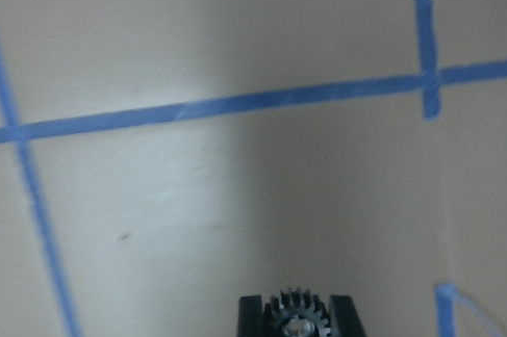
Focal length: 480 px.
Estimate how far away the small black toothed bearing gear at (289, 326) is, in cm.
14.0
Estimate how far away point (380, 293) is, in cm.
29.6
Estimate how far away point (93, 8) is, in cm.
27.0
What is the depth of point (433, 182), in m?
0.276
